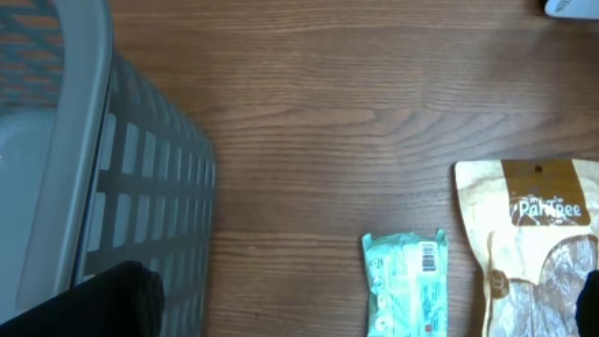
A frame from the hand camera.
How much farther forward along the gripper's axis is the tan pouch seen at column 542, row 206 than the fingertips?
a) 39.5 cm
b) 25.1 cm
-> b
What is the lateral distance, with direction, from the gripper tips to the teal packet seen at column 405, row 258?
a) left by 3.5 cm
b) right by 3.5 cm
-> b
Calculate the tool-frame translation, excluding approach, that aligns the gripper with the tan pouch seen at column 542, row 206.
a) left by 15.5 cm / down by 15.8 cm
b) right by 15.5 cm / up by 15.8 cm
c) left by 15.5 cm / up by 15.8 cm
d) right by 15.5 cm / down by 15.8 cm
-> d
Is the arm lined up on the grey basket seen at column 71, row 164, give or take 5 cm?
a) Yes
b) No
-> b
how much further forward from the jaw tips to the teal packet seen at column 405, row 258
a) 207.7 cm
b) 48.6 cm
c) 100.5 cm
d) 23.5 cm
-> d
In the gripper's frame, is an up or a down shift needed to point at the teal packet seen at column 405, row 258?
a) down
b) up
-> a
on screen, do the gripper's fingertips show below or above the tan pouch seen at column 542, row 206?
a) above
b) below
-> b
